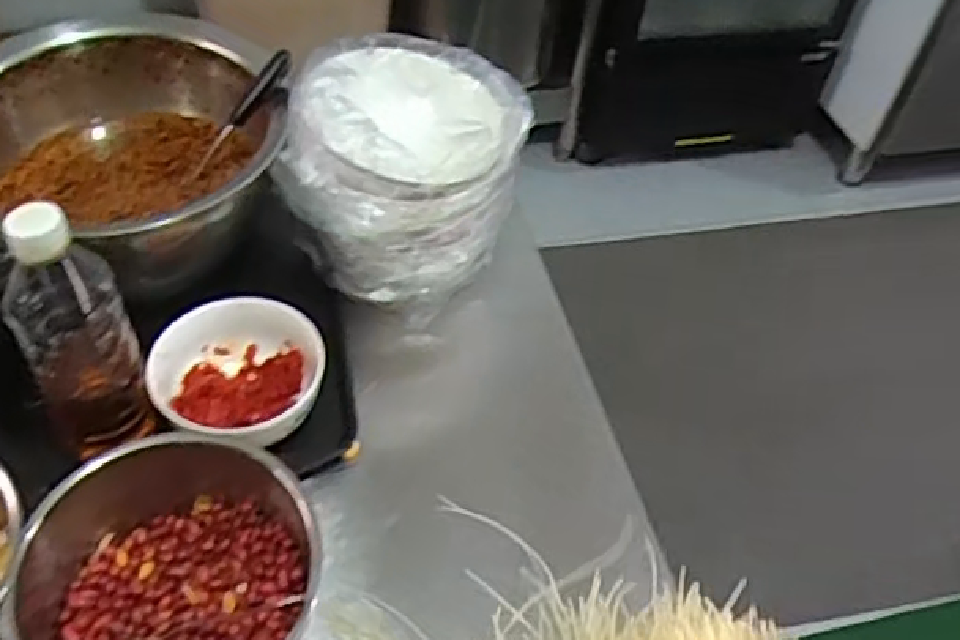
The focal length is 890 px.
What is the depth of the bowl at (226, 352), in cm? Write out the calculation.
Edges: (144, 370), (325, 370)
Real size ≈ 13.7 cm
Size in the image = 325 − 144 = 181 px
Distance = focal length × real size ÷ size in the image = 890 × 13.7 ÷ 181 = 67.4 cm
